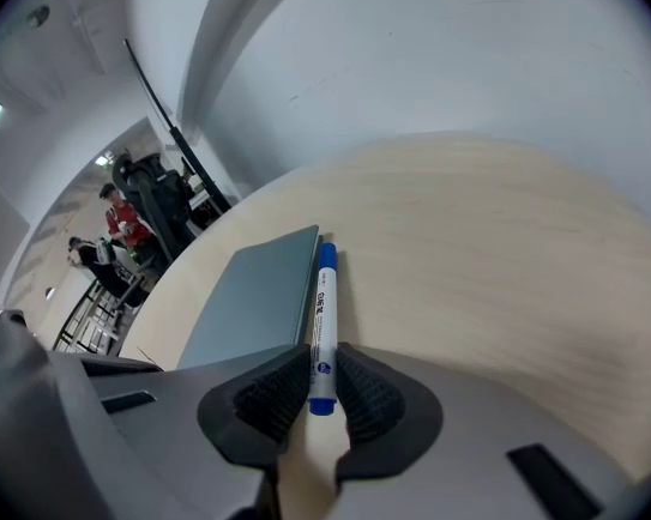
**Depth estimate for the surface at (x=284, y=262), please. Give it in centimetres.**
20.0

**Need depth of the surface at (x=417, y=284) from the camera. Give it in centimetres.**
13.3

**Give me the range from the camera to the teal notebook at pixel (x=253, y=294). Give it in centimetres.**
18.6

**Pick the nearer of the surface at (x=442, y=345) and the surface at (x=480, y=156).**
surface at (x=442, y=345)

